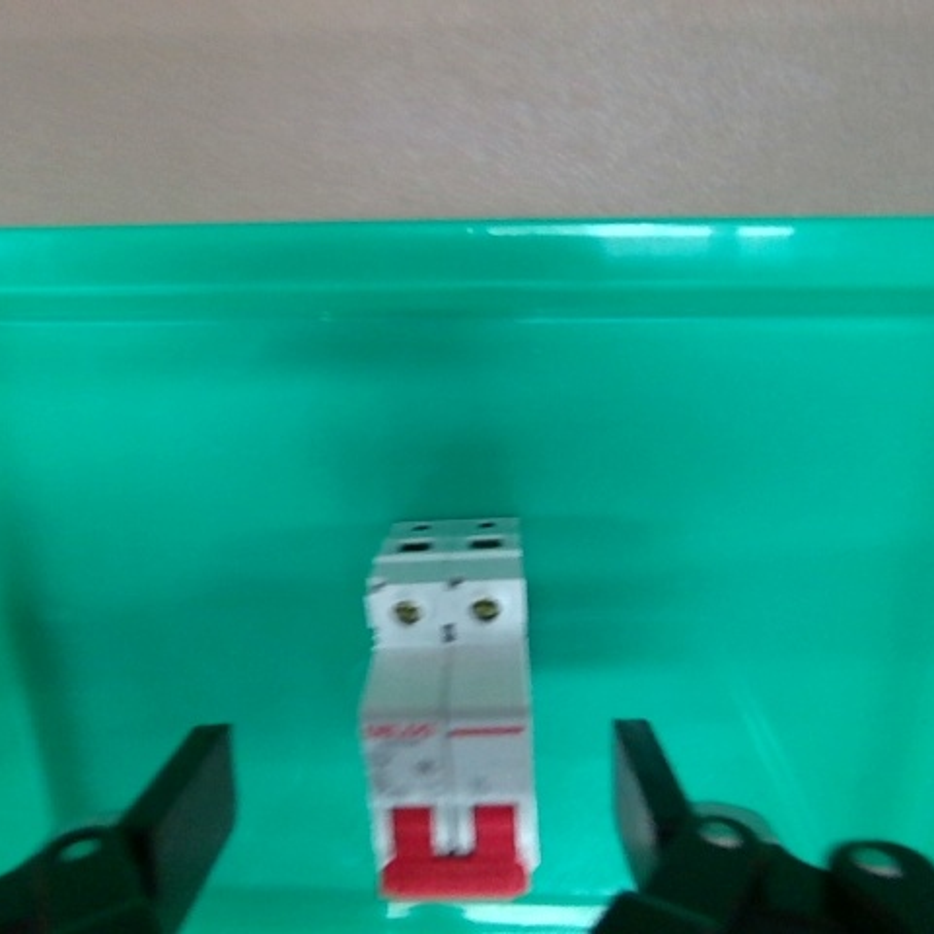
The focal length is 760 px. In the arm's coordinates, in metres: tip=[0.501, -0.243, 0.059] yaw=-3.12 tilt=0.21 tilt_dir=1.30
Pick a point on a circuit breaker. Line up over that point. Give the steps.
Circuit breaker: pixel (448, 695)
Going straight down, the gripper lands at: (422, 744)
Error right in the image: about 0.006 m
Error up in the image: about 0.013 m
Image right, in the arm's axes = (cos(yaw), sin(yaw)) = (cos(-3.12), sin(-3.12)) = (-1.000, -0.022)
Image up, in the arm's axes = (-sin(yaw), cos(yaw)) = (0.022, -1.000)
Move = error right * image right + error up * image up = 0.006 * (-1.000, -0.022) + 0.013 * (0.022, -1.000) = (-0.006, -0.013) m
Target = tip + move = (0.501, -0.243) + (-0.006, -0.013) = (0.495, -0.256) m
Distance to move = sqrt((-0.006)^2 + (-0.013)^2) = 0.014 m
Lined up before moving (within 0.02 m)? 0.014 < 0.02, so yes
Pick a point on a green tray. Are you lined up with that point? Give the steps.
Green tray: pixel (785, 448)
Going straight down, the gripper lands at: (422, 744)
Error right in the image: about 0.091 m
Error up in the image: about 0.051 m
Image right, in the arm's axes = (cos(yaw), sin(yaw)) = (cos(-3.12), sin(-3.12)) = (-1.000, -0.022)
Image up, in the arm's axes = (-sin(yaw), cos(yaw)) = (0.022, -1.000)
Move = error right * image right + error up * image up = 0.091 * (-1.000, -0.022) + 0.051 * (0.022, -1.000) = (-0.090, -0.053) m
Target = tip + move = (0.501, -0.243) + (-0.090, -0.053) = (0.411, -0.296) m
Distance to move = sqrt((-0.090)^2 + (-0.053)^2) = 0.104 m
Lined up (within 0.02 m)? 0.104 >= 0.02, so no
